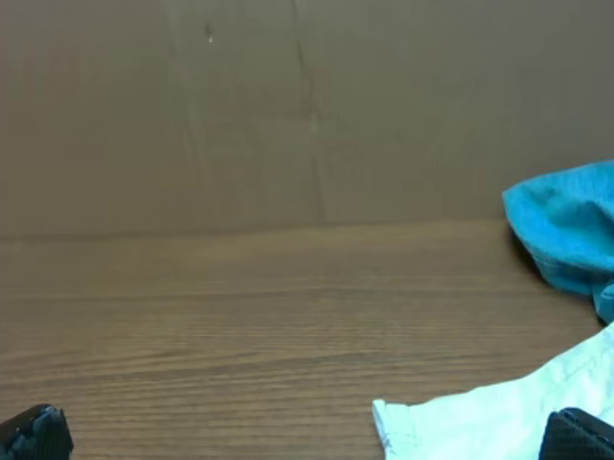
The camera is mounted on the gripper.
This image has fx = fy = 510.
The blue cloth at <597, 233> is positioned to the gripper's right.
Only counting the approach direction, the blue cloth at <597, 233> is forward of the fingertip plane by 0.338 m.
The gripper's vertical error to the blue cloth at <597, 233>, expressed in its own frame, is 0.101 m down.
